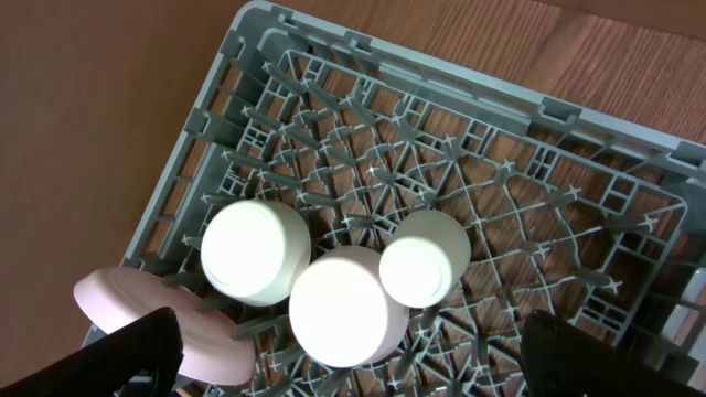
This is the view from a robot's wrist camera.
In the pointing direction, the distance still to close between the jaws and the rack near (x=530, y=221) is 0.249 m.
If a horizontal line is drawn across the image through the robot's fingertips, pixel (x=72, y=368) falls below it.
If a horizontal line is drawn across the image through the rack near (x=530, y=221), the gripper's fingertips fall below it.
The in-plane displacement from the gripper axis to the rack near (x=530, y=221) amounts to 0.181 m right and 0.101 m down.
